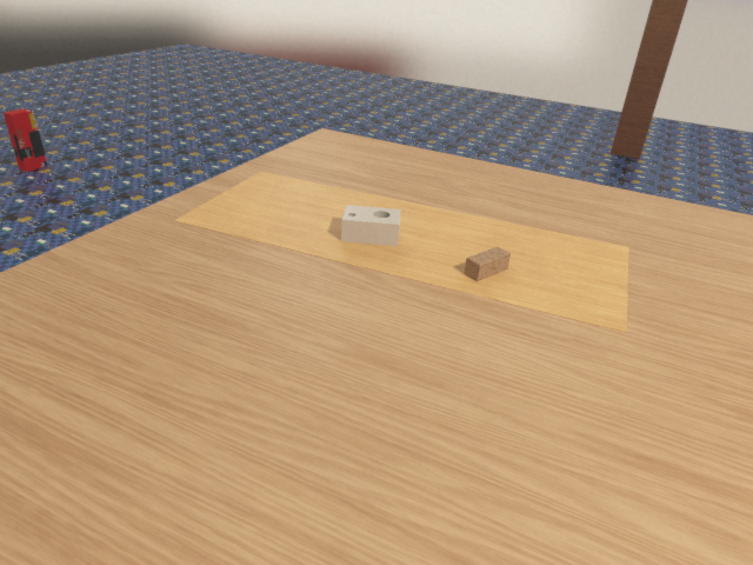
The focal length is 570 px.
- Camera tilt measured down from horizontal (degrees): 31
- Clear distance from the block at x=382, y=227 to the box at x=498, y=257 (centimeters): 9.7
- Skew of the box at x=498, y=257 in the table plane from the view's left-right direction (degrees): 38
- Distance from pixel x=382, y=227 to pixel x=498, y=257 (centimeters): 14.5
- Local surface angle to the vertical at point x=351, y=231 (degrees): 0
